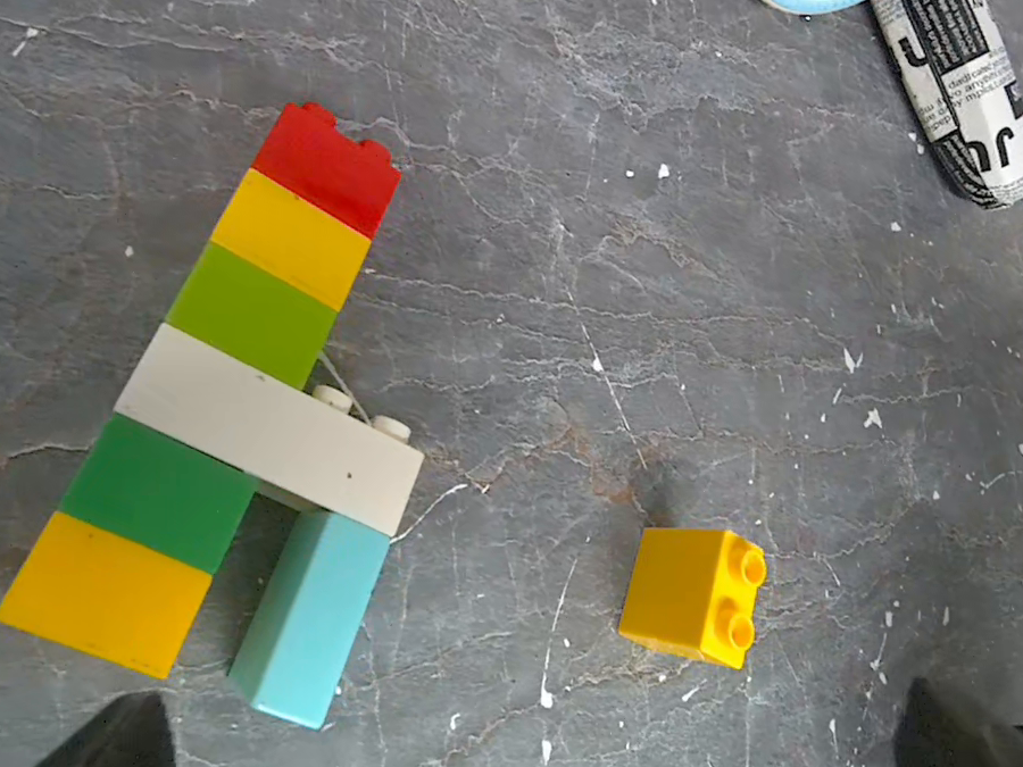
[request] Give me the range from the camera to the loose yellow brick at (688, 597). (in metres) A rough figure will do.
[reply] 0.21
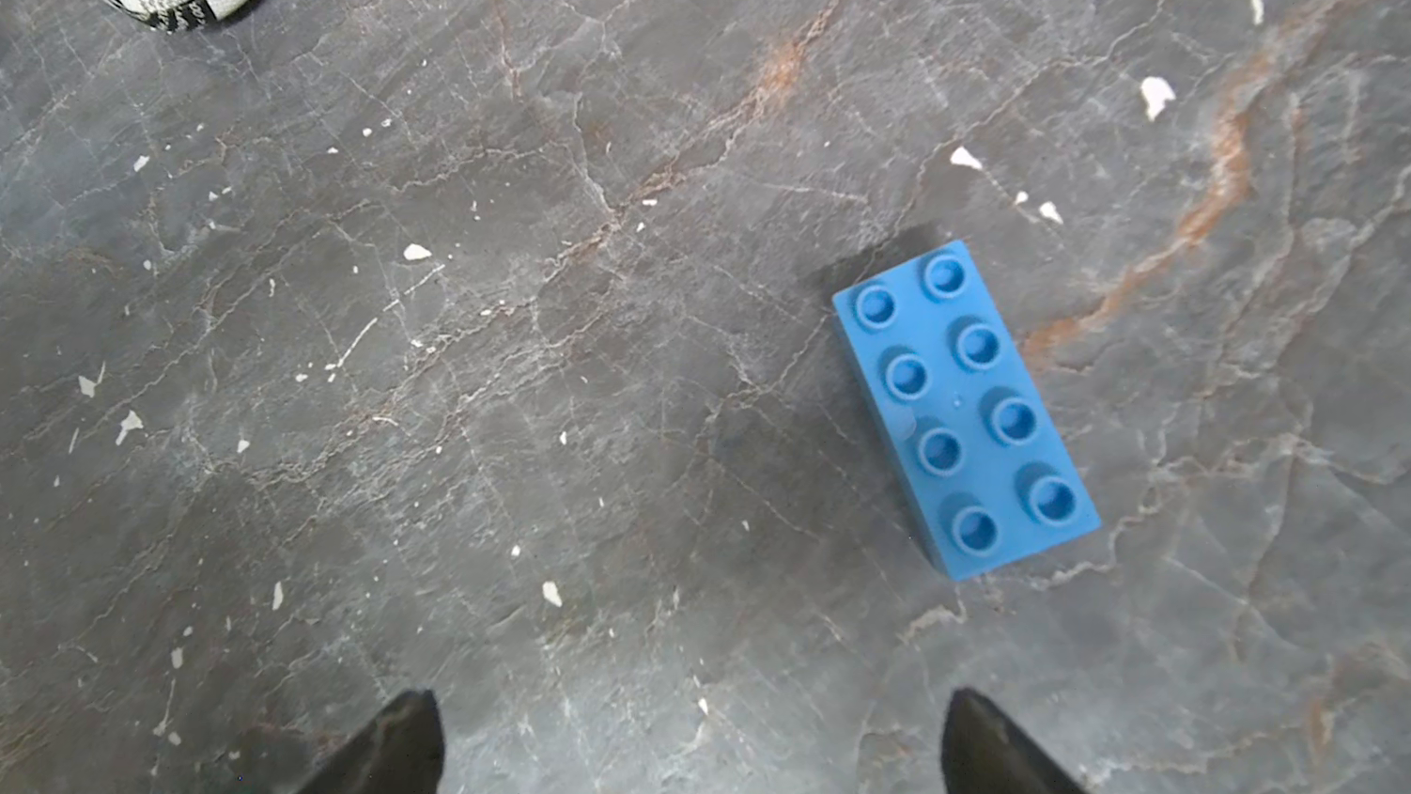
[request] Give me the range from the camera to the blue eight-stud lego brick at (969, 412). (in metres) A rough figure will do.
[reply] 0.14
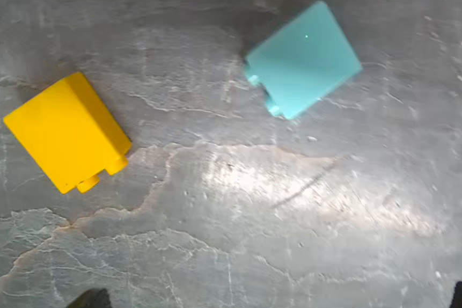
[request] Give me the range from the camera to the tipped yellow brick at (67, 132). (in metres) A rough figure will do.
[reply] 0.15
